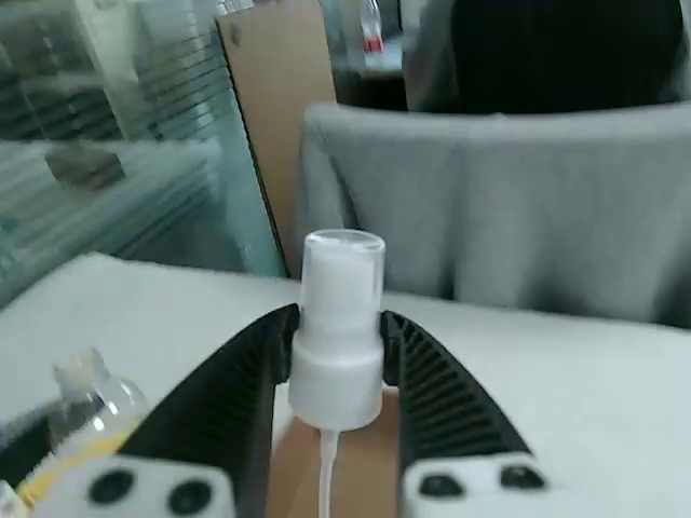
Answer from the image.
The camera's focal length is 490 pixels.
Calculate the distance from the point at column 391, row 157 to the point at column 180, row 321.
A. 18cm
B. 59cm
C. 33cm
C.

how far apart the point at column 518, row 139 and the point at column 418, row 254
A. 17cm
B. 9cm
A.

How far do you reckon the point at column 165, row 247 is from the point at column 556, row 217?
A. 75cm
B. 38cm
A.

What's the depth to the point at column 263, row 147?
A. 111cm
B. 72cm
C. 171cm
A.

